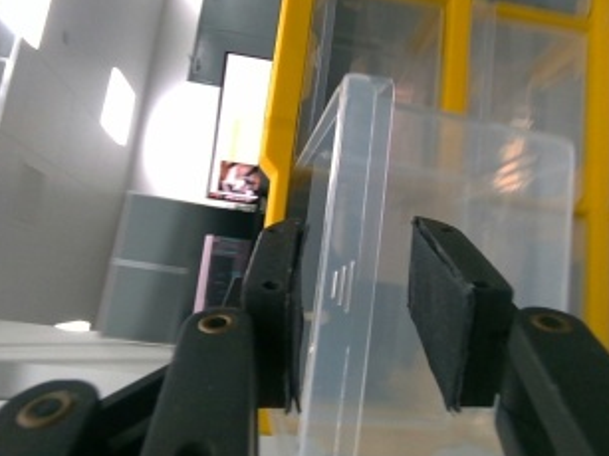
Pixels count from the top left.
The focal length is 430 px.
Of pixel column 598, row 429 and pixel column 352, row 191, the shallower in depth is pixel column 598, row 429.
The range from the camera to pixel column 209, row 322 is 0.077 m.
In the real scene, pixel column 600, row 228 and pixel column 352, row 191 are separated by 0.219 m, point to point.
